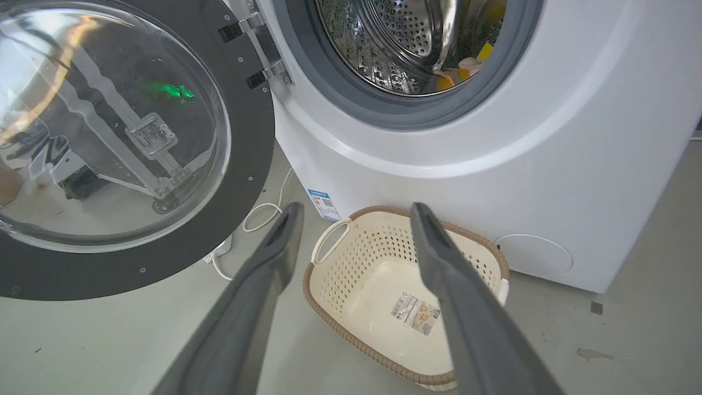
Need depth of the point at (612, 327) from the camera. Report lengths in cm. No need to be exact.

About 40 cm from the camera.

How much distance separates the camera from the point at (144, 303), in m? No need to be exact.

That's 0.80 m.

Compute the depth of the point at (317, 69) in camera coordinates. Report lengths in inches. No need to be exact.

Depth: 17 in.

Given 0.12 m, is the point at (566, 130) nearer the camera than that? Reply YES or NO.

NO

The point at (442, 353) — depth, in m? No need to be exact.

0.45 m from the camera.

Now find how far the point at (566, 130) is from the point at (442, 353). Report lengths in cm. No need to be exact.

About 39 cm.

